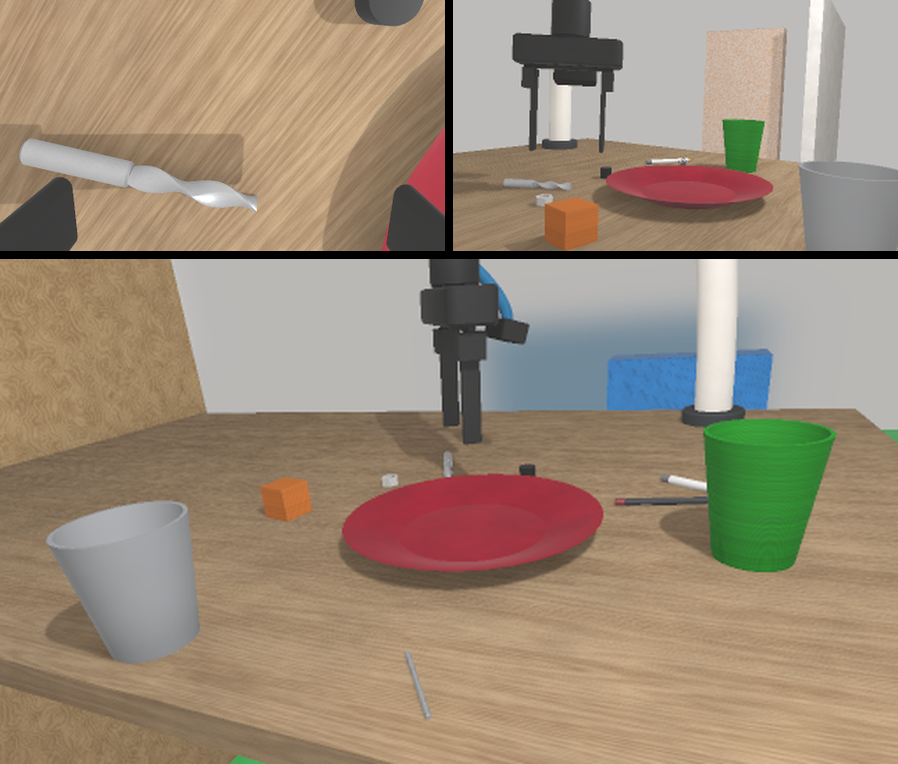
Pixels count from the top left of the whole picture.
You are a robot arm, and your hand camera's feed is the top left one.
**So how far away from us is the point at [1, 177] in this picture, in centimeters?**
17.7 cm.

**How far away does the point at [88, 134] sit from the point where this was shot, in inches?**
6.6 in.

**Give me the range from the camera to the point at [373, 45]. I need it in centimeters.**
15.2 cm.

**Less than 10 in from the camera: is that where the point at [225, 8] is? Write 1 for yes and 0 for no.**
1

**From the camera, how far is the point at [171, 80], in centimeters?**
16.0 cm.

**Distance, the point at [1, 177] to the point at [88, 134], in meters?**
0.048 m.

